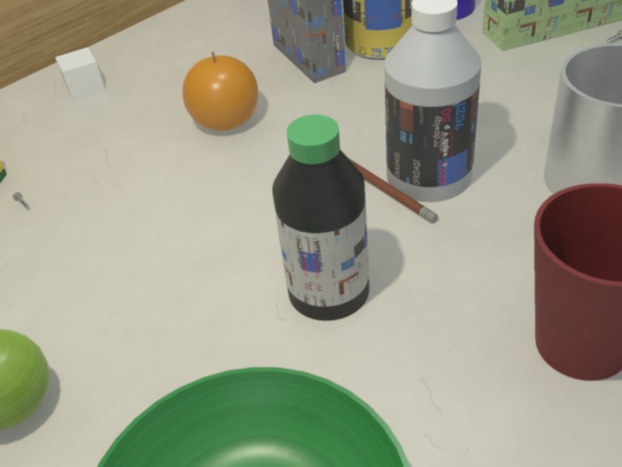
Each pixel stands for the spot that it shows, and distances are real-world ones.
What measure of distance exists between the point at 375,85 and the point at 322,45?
6.2 centimetres

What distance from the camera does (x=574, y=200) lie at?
43.5 centimetres

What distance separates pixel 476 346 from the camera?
18.73 inches

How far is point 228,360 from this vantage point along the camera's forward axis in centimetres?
48.4

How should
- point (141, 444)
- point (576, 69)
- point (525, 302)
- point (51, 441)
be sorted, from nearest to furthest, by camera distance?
point (141, 444) → point (51, 441) → point (525, 302) → point (576, 69)

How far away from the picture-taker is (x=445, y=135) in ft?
1.75

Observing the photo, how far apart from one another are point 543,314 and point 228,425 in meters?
0.19

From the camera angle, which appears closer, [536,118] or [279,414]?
[279,414]

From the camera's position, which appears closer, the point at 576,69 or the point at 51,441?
the point at 51,441

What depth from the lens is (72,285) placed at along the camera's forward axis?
0.55 m

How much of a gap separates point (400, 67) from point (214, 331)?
0.720ft

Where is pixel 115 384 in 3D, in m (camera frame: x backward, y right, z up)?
(-0.478, -0.124, -0.096)

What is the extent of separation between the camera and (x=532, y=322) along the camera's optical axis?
0.49m

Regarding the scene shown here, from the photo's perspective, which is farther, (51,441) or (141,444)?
(51,441)

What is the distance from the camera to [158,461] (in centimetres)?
41.8

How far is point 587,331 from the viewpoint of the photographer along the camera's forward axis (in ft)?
1.35

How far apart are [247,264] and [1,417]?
0.633ft

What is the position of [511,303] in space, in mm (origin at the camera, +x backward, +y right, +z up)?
(-498, 133, -47)

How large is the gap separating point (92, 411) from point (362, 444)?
17.3 centimetres

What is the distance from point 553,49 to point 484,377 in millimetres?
392

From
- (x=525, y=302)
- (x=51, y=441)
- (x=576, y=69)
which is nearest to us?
(x=51, y=441)

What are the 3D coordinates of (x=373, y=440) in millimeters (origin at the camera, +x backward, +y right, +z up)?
(-405, 34, -111)

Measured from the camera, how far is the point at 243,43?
0.78m
